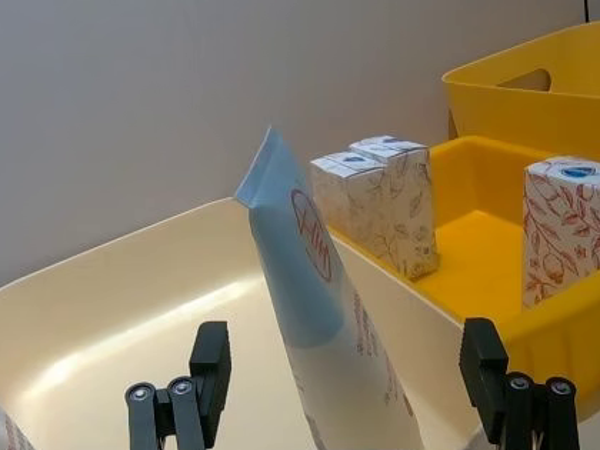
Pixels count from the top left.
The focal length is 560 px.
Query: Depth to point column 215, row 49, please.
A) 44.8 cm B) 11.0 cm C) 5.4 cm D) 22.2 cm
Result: A) 44.8 cm
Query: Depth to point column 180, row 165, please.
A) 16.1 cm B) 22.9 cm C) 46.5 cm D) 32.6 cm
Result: C) 46.5 cm
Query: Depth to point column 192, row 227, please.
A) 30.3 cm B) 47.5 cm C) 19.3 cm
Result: B) 47.5 cm
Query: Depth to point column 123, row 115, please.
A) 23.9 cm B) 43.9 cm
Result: B) 43.9 cm
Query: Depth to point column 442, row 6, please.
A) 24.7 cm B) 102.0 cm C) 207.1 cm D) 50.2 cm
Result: D) 50.2 cm
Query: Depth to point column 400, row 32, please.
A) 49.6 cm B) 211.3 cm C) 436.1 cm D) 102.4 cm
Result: A) 49.6 cm
